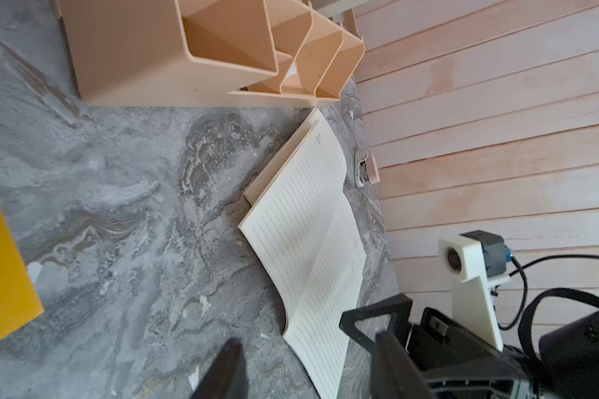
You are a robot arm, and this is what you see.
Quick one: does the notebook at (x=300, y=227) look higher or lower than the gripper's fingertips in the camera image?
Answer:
In the camera image, the notebook at (x=300, y=227) appears higher than the gripper's fingertips.
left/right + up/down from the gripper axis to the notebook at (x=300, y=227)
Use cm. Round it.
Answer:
To line the gripper up with the notebook at (x=300, y=227) in its own frame, it should move 1cm left and 15cm down.
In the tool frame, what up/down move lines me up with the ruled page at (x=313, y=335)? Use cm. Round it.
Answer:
In the end effector's frame, the vertical correction needed to align with the ruled page at (x=313, y=335) is 26cm down.
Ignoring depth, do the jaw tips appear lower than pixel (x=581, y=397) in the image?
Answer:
No.
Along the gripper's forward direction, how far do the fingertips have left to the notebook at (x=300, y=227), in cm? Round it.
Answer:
Projected onto the approach axis, the distance from the fingertips to the notebook at (x=300, y=227) comes to 25cm.
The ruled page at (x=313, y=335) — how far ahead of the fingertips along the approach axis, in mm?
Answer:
Measured along the approach axis, the fingertips are short of the ruled page at (x=313, y=335) by 193mm.
